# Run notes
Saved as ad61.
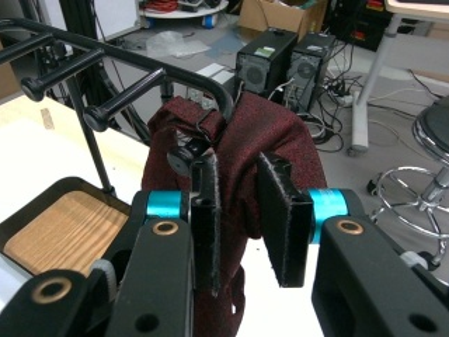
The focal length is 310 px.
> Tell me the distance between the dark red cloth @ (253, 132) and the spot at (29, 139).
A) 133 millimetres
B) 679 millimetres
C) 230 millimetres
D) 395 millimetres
D
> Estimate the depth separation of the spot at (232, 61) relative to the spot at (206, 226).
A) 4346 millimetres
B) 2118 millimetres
B
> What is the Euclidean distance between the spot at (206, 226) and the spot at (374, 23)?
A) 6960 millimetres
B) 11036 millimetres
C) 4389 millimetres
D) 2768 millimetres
D
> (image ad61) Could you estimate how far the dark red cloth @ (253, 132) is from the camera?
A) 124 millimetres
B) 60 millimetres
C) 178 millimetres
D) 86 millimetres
A
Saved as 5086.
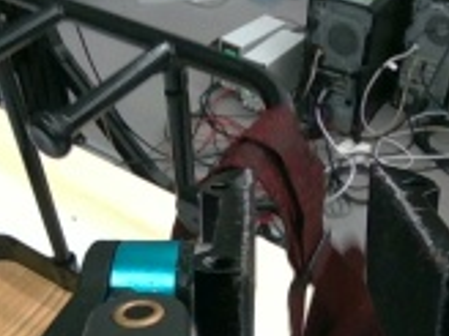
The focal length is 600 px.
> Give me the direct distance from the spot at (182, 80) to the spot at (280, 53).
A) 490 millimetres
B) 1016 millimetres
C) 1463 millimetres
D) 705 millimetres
C
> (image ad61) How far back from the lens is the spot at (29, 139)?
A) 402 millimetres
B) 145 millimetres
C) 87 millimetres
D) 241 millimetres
A
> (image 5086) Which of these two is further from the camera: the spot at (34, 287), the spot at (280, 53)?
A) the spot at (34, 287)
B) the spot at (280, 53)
B
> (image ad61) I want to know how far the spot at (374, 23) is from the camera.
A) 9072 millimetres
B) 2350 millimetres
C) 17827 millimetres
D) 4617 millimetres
B
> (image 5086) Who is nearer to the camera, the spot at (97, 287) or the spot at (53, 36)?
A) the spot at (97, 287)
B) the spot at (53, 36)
A
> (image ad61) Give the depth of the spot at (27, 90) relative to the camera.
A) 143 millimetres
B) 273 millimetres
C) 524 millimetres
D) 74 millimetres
A
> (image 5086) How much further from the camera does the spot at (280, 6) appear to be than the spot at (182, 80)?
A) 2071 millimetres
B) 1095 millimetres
A
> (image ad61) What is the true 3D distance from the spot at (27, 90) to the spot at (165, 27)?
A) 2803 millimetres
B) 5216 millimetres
A
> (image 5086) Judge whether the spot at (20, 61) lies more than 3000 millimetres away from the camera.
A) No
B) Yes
A
